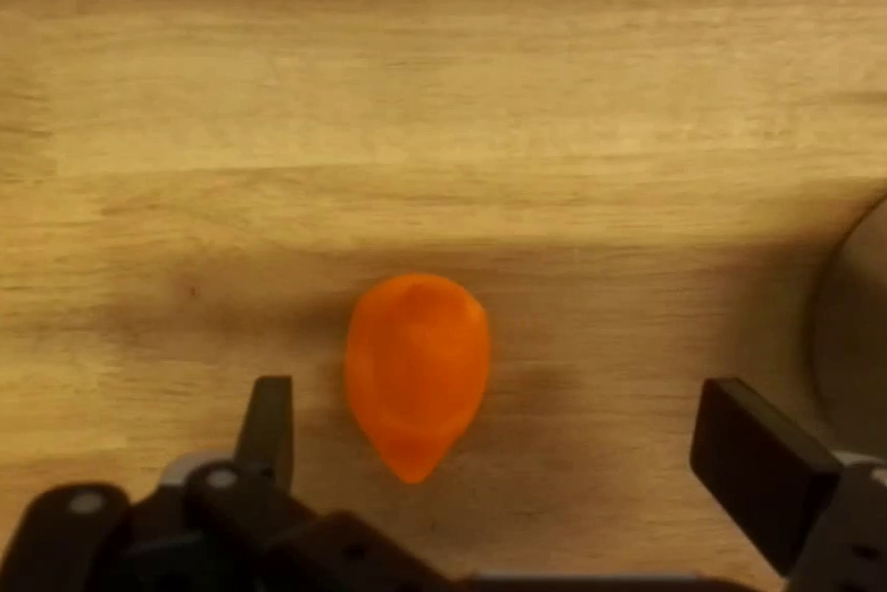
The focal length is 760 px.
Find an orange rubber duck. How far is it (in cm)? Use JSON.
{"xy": [419, 336], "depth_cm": 18.0}
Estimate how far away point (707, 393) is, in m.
0.156
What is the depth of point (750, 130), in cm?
19.2
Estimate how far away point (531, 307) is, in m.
0.199
